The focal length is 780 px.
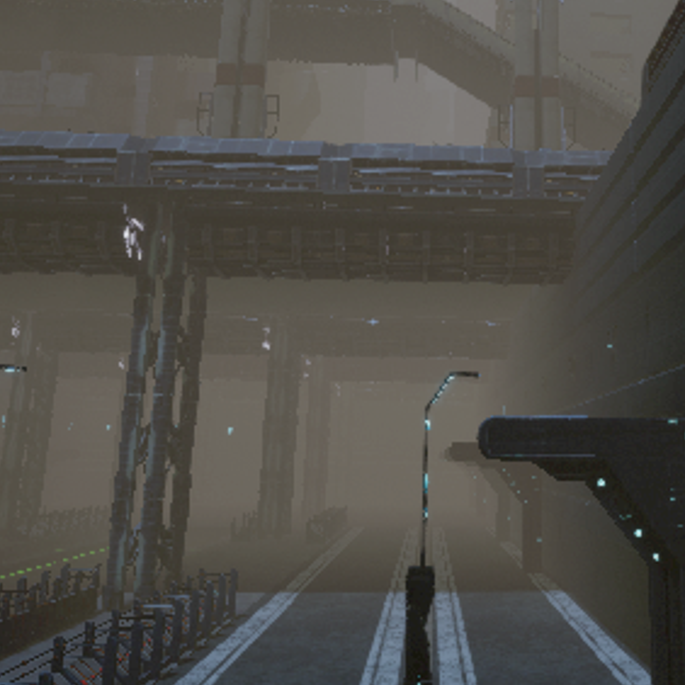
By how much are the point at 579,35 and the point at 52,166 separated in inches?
1545

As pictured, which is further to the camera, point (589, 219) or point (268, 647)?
point (589, 219)

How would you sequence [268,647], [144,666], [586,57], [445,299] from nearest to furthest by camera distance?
[144,666], [268,647], [445,299], [586,57]

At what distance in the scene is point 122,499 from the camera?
24.3m

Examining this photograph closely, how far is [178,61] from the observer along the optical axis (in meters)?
56.6

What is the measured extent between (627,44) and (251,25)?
27974 mm

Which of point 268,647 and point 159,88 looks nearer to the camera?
point 268,647

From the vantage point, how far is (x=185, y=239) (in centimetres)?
2485

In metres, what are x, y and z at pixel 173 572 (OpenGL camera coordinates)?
(-4.89, -6.97, -25.94)

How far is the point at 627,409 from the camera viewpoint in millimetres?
16865

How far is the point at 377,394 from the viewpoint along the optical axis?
259ft

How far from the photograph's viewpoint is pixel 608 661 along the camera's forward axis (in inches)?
648

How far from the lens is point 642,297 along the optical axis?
16434 mm

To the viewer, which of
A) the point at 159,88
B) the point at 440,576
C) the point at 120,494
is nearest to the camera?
the point at 120,494

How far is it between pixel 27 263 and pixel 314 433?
3717 cm

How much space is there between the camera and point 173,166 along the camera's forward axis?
24766 millimetres

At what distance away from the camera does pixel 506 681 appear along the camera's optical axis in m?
15.3

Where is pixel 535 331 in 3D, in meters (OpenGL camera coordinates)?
(8.44, 0.51, -32.60)

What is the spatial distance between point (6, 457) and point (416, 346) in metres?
22.4

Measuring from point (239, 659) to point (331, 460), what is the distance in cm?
6407

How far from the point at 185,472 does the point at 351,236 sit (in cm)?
939

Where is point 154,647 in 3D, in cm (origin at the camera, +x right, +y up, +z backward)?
(-344, -585, -1653)

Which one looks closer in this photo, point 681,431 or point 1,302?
point 681,431
